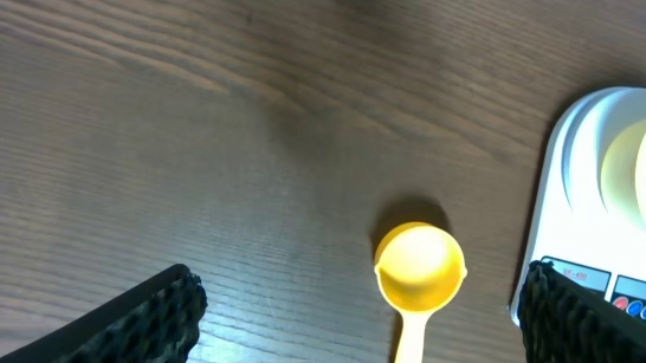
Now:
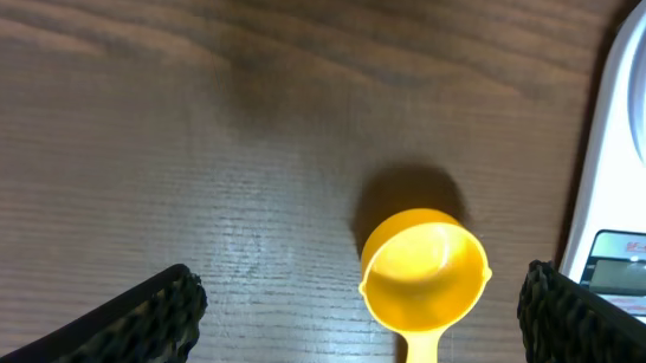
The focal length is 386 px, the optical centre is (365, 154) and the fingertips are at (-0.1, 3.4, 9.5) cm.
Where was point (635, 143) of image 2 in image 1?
[567, 198]
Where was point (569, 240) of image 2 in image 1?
[523, 266]
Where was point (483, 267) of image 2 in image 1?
[460, 267]
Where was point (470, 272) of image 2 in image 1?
[451, 272]
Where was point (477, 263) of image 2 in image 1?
[456, 263]
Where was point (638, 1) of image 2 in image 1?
[567, 107]
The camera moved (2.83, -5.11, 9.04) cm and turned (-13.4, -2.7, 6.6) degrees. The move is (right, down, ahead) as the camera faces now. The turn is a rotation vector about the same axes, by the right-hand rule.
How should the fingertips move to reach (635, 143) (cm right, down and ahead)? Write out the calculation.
Same point in image 1: (567, 198)
Lens distortion: small
Corrected for the turn = (567, 198) rotated by (13.4, 2.7, -6.6) degrees = (591, 82)
Disparity in y = 82 − 143 = -61 px
Pixels from centre = 82 − 154 = -72 px
Depth = (focal length × move down − pixels from centre × move ahead) / disparity = (386 × (-5.11) − (-72) × 9.04) / (-61) = (-1972.46 − (-650.88)) / (-61) = -1321.58 / (-61) = 21.7 cm
Right of the camera ≈ 15.5 cm
Down from the camera ≈ -0.6 cm
From the fingertips = (right, down, depth) − fingertips = (15.5, -0.6, 21.7) − (-0.1, 3.4, 9.5) = (15.6, -4.0, 12.2) cm
If I closed now, would that point be between the fingertips? no
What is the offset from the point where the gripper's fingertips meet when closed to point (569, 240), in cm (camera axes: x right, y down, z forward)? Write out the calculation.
Same point in image 1: (523, 266)
Lens distortion: small
Corrected for the turn = (523, 266) rotated by (13.4, 2.7, -6.6) degrees = (546, 155)
Disparity in y = 155 − 240 = -85 px
Pixels from centre = 155 − 154 = 1 px
Depth = (focal length × move down − pixels from centre × move ahead) / disparity = (386 × (-5.11) − 1 × 9.04) / (-85) = (-1972.46 − 9.04) / (-85) = -1981.5 / (-85) = 23.3 cm
Right of the camera ≈ 12.5 cm
Down from the camera ≈ 5.3 cm
From the fingertips = (right, down, depth) − fingertips = (12.5, 5.3, 23.3) − (-0.1, 3.4, 9.5) = (12.6, 1.9, 13.8) cm
If I closed now, would that point be between the fingertips? no
